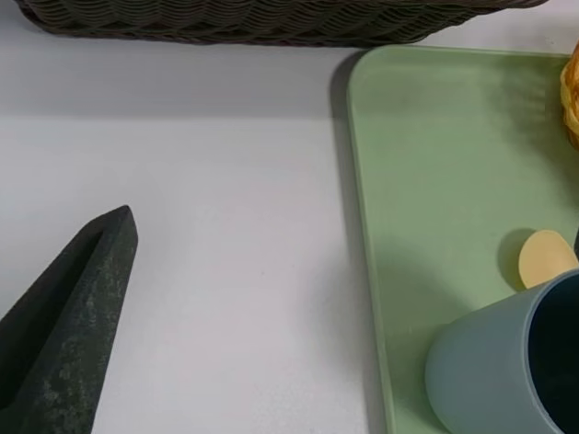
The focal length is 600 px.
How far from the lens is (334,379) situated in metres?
0.297

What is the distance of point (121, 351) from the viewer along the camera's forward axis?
284 mm

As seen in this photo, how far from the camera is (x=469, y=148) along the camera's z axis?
35.5cm

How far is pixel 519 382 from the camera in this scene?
208mm

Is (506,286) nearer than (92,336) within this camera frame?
No

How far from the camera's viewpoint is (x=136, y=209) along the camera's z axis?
30.9 centimetres

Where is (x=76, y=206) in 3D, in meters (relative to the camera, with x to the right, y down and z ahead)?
(-0.107, -0.005, 0.304)

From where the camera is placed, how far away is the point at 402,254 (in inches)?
12.74

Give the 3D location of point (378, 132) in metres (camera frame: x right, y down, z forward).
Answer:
(0.052, -0.048, 0.346)

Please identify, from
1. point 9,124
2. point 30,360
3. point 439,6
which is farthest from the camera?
point 9,124

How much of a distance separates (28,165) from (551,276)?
287 mm

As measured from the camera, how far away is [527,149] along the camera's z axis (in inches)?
14.32

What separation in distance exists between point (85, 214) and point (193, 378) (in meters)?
0.099

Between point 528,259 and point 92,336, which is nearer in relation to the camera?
point 92,336

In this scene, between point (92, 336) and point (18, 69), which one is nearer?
point (92, 336)

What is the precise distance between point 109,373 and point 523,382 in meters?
0.185

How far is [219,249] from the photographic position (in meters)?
0.309

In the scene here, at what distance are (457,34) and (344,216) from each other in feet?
0.494

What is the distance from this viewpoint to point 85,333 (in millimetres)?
93

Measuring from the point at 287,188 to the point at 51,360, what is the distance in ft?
0.824

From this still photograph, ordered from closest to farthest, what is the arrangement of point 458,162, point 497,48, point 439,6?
point 439,6 → point 458,162 → point 497,48

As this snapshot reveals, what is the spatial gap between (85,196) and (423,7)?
19.2 cm

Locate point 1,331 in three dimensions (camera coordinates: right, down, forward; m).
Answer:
(-0.042, 0.017, 0.086)
